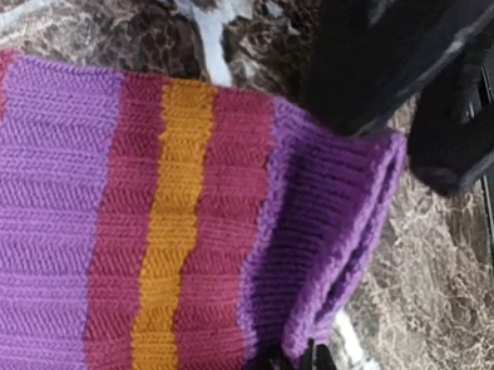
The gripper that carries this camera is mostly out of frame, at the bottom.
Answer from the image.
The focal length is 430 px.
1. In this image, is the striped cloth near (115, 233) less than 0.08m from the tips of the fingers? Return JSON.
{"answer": true}
